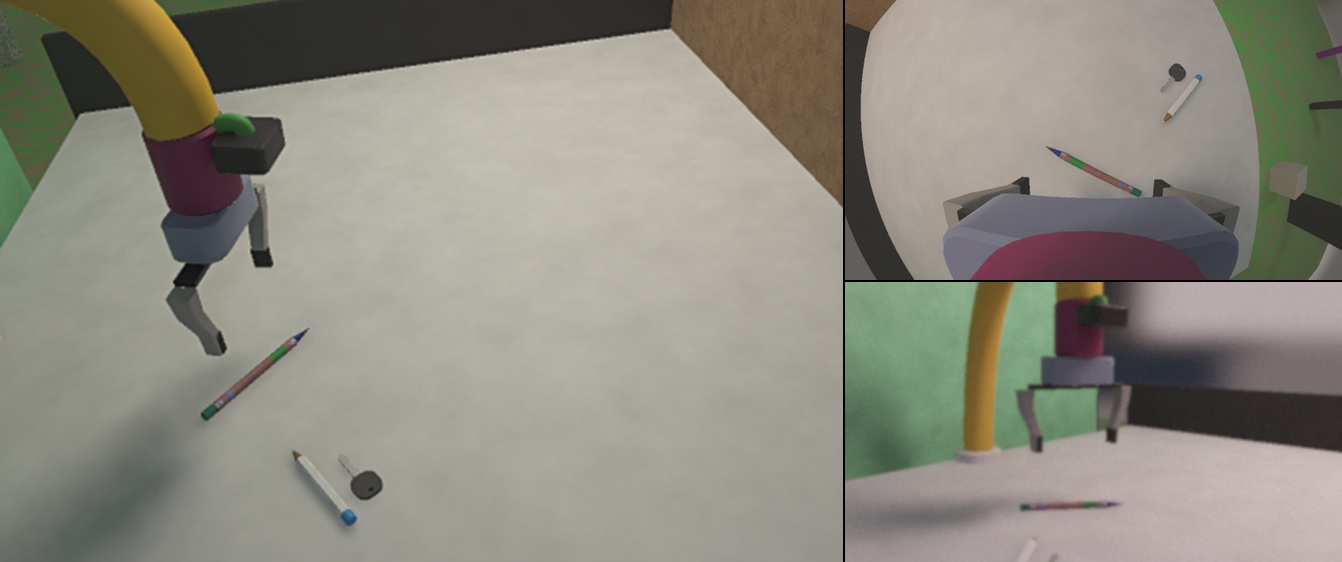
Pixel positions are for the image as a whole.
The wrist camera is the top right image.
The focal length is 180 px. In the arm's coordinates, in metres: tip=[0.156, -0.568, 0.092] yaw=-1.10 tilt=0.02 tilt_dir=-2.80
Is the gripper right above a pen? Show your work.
Pen: pixel (1095, 172)
Going straight down, the gripper lands at: (1092, 169)
Gap right in the picture ≈ 0.005 m
Gap up in the picture ≈ -0.003 m
Picture right, in the arm's axes = (cos(yaw), sin(yaw)) = (cos(-1.10), sin(-1.10)) = (0.454, -0.891)
Picture up, in the arm's axes = (-sin(yaw), cos(yaw)) = (0.891, 0.454)
Move = gap right · picture right + gap up · picture up = 0.005 · (0.454, -0.891) + (-0.003) · (0.891, 0.454) = (0.000, -0.006) m
Target = tip + move = (0.156, -0.568) + (0.000, -0.006) = (0.156, -0.574) m
Length of the move = √(0.000² + (-0.006)²) = 0.006 m
Lined up (within 0.02 m)? 0.006 < 0.02, so yes
